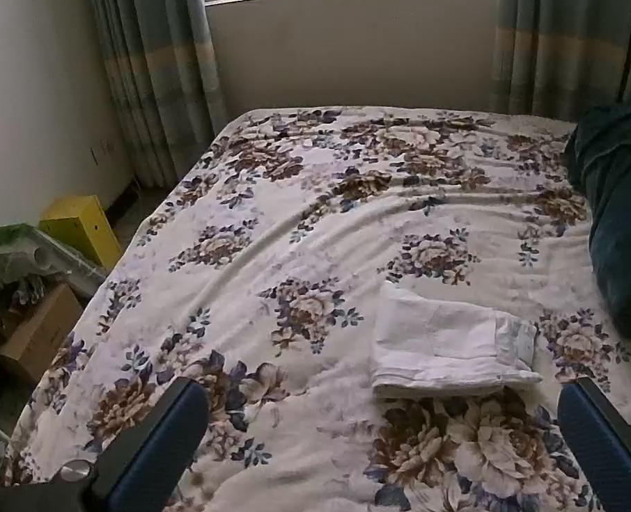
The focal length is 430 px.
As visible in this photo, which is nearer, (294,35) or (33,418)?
(33,418)

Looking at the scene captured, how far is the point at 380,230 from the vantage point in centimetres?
108.1

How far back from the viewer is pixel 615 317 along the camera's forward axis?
0.716m

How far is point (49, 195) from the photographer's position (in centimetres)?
181.5

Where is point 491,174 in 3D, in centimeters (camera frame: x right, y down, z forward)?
(52.9, -24.9, 120.0)

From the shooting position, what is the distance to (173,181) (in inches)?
93.35

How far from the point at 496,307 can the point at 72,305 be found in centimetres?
156.8

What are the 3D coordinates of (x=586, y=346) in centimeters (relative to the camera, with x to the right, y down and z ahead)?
(55.4, 19.2, 74.1)

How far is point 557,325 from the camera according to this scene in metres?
0.793

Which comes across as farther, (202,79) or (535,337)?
(202,79)

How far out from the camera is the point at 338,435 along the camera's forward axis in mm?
687

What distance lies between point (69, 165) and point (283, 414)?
186.3 cm

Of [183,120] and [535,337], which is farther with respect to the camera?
[183,120]

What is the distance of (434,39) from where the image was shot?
5.481 ft

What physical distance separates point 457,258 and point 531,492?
1.874 feet

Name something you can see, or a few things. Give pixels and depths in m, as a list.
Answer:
- floral bedspread (308,228): 1.125 m
- yellow bin (81,225): 1.665 m

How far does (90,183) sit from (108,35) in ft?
2.607

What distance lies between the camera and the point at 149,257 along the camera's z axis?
1.156 metres
